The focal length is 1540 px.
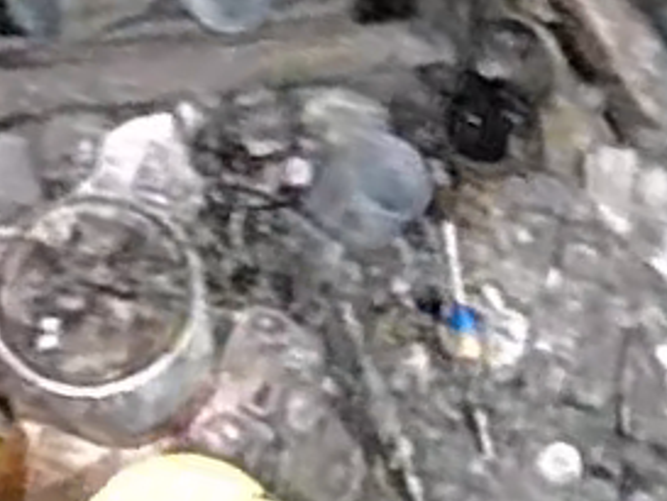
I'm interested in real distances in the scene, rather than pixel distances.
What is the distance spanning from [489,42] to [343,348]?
31.2 centimetres

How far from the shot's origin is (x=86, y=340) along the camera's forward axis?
124.0cm

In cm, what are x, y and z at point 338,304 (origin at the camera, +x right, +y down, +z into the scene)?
(0.5, 5.0, 143.4)

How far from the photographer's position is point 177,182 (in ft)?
4.917

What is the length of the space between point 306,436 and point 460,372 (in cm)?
15.6

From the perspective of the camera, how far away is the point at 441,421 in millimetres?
1437

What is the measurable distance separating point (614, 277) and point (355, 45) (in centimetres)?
33.3

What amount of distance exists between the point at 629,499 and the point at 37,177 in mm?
643

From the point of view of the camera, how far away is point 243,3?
1.273 m

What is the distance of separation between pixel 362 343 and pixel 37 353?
1.071 ft

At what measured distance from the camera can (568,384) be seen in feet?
4.734

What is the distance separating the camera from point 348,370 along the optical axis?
4.738 ft

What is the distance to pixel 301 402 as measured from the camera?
1.471 m

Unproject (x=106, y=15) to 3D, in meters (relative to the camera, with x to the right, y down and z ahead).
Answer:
(-0.181, -0.188, 1.281)

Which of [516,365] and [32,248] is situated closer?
[32,248]

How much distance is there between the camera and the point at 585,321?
1.461 m

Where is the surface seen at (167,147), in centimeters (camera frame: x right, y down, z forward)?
(-15.8, -9.8, 151.3)

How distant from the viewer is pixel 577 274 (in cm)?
147.3

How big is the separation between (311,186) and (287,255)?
70 mm

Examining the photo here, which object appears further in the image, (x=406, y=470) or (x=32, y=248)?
(x=406, y=470)
